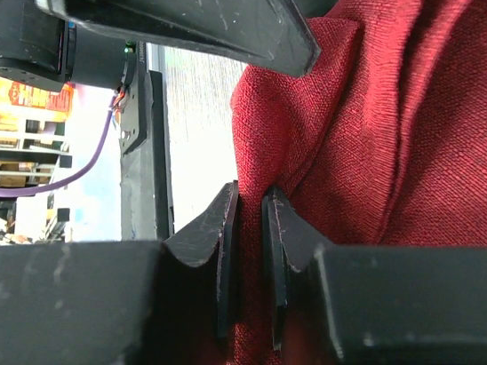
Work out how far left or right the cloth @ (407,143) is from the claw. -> Right by 4.9 centimetres
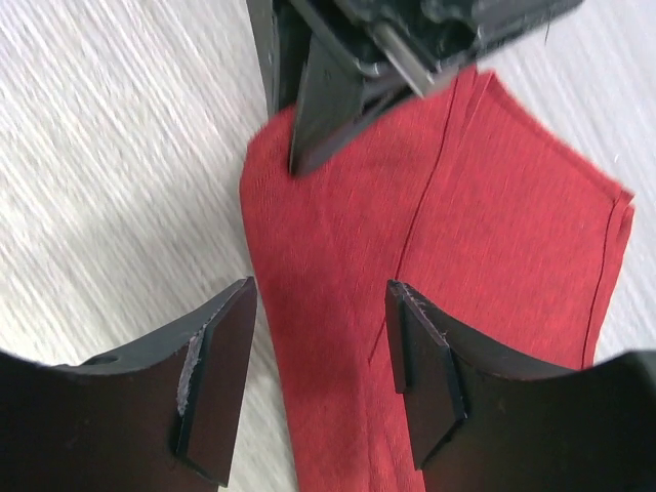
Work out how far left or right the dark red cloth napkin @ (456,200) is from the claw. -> Right by 8.0 centimetres
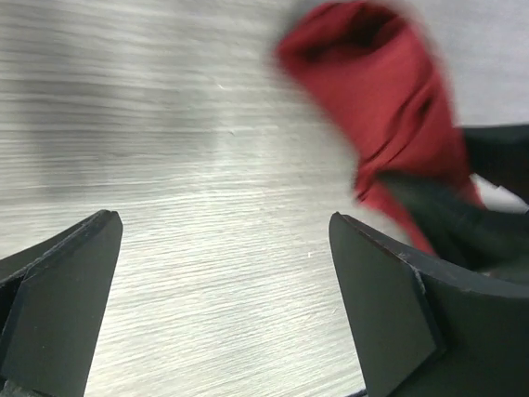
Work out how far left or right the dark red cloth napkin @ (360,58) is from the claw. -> Right by 6.5 centimetres
